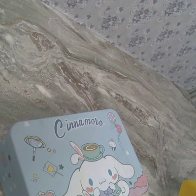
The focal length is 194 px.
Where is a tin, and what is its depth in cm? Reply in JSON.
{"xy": [73, 182], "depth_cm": 20.2}
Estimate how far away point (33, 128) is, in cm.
20.0
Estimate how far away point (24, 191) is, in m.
0.176
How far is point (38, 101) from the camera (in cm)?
31.6
